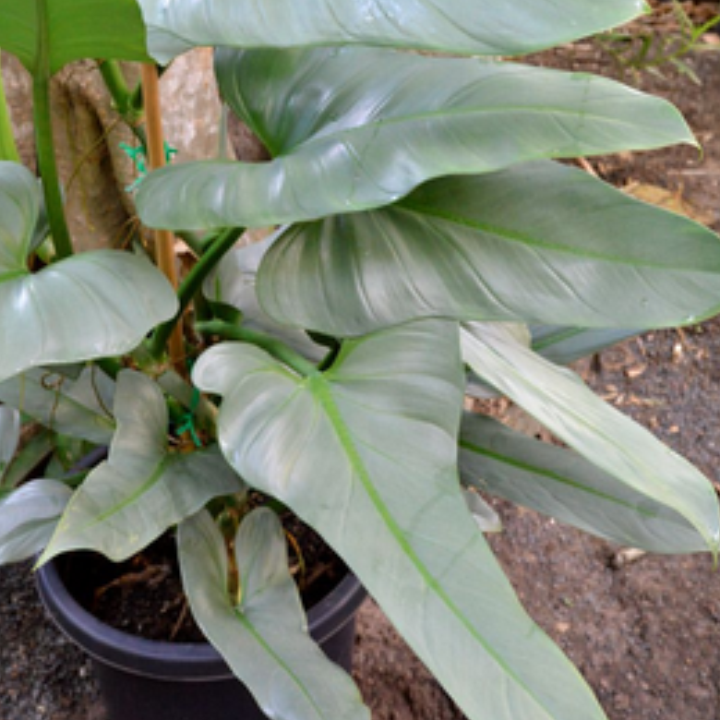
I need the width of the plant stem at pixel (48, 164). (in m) 0.012
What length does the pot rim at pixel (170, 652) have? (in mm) 228
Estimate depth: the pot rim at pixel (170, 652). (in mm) 1028
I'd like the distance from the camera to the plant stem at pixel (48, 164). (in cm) 96.5
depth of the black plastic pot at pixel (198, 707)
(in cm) 112.5
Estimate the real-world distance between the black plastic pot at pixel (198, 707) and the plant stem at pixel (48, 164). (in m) 0.482
